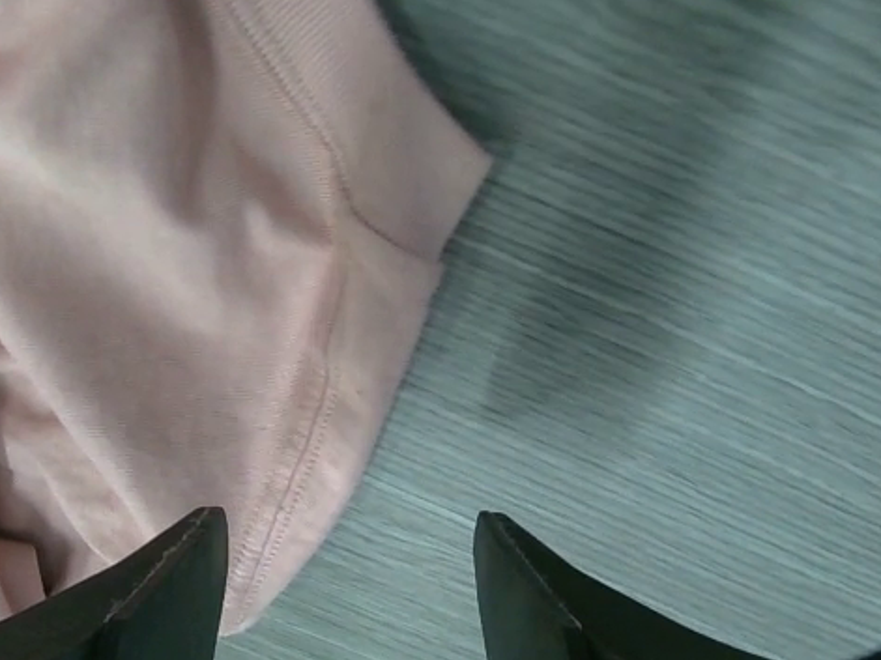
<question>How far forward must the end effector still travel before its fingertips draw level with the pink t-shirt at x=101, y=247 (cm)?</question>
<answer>around 4.0 centimeters</answer>
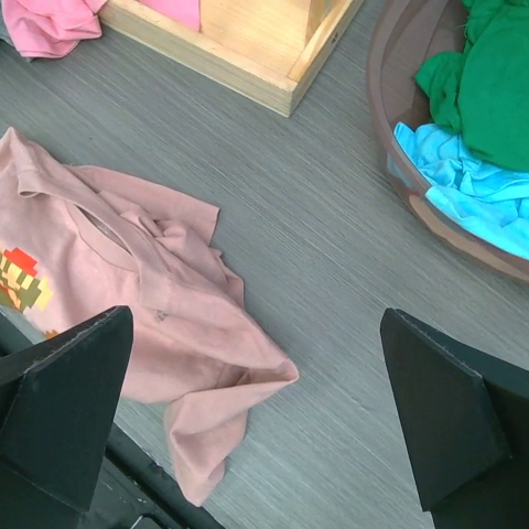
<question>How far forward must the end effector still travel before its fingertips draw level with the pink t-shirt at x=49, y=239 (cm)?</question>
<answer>around 21.4 centimeters</answer>
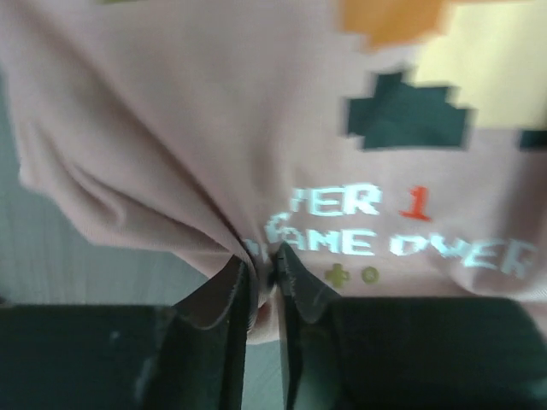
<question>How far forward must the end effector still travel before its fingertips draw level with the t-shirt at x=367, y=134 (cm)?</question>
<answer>around 1.1 centimeters</answer>
